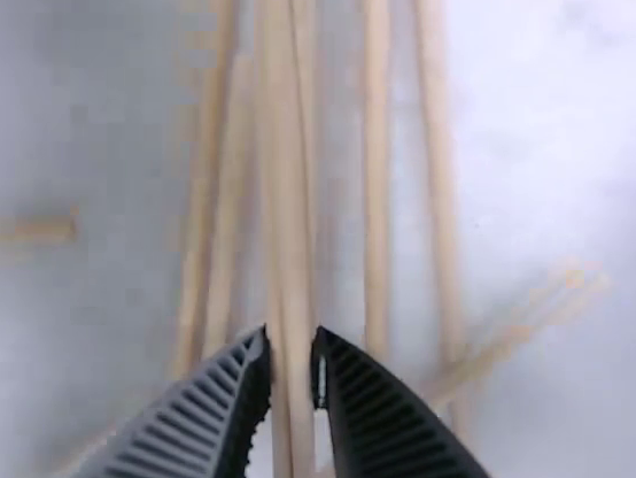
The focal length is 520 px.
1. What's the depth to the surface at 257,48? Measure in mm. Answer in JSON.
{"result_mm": 113}
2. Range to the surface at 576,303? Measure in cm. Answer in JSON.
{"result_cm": 14.2}
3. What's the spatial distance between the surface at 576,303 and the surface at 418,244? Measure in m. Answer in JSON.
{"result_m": 0.048}
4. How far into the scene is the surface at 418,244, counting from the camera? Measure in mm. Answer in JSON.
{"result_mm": 135}
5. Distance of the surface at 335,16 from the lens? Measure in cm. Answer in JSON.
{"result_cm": 11.4}
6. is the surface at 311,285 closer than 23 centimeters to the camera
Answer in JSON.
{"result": true}
